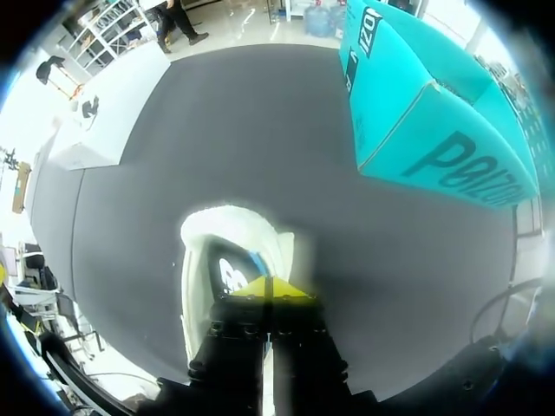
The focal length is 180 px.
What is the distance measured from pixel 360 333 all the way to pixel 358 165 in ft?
0.691

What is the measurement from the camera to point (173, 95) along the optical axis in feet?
0.869

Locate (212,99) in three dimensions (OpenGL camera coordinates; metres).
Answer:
(-0.098, 0.181, -0.249)

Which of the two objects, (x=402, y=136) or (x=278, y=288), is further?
(x=402, y=136)

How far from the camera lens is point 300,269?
7.59 inches

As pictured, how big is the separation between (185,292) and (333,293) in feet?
0.506

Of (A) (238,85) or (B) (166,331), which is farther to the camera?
(A) (238,85)

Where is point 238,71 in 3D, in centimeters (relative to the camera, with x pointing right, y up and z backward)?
(-5.9, 25.0, -25.7)

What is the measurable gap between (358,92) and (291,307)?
24.1cm

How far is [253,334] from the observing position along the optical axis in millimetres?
61

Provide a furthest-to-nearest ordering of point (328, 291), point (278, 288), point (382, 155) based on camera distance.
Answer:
point (328, 291) > point (382, 155) > point (278, 288)

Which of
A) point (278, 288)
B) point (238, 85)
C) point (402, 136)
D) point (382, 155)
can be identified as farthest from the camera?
point (238, 85)

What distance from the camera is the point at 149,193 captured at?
23.0 cm

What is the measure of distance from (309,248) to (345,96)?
23.1 cm

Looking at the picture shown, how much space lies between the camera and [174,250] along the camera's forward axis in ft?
0.691

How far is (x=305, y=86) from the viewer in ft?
0.774

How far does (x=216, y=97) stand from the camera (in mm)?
248

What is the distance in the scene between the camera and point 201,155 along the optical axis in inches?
9.04

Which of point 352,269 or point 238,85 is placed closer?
point 352,269

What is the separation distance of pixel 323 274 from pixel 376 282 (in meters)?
0.070

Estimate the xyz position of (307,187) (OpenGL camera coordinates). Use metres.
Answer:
(0.041, 0.026, -0.208)

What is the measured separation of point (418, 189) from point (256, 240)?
234 mm

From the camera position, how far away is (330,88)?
23.1 cm
